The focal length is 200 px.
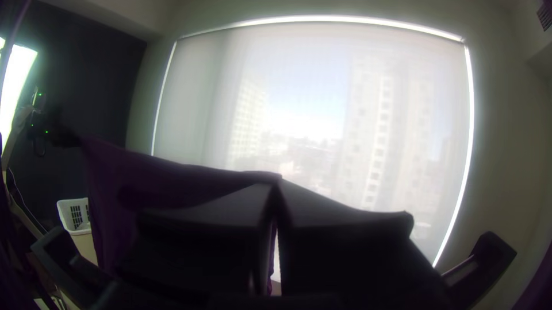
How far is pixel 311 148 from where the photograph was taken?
85.4 centimetres

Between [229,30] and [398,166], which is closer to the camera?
[398,166]

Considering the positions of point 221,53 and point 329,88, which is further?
point 221,53

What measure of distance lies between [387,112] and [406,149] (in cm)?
17.7

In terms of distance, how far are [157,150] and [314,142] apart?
1.122 meters

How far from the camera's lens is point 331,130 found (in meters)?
0.828

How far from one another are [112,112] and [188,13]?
1.127 metres

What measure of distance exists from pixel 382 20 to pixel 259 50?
667 millimetres

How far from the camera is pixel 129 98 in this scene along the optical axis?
1.502 meters

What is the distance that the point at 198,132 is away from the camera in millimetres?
1113

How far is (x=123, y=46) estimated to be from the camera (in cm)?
134.0

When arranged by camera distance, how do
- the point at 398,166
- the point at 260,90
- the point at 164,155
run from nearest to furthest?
1. the point at 398,166
2. the point at 260,90
3. the point at 164,155

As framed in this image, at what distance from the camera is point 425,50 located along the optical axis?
0.670 metres

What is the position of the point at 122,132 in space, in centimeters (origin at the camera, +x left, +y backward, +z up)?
(148.1, -147.0, -1.3)

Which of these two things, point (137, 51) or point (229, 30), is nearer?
point (229, 30)

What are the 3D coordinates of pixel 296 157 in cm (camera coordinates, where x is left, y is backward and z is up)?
(-9.0, -87.5, -11.6)

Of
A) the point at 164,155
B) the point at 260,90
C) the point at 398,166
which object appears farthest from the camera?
the point at 164,155

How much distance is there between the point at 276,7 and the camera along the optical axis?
0.987 meters

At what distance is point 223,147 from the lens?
1.029 m

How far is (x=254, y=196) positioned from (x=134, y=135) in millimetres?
1841

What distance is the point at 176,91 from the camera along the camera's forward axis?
4.069 ft

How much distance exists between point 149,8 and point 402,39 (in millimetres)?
1927

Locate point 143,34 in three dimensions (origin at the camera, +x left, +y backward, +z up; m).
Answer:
(1.277, -1.405, 0.931)
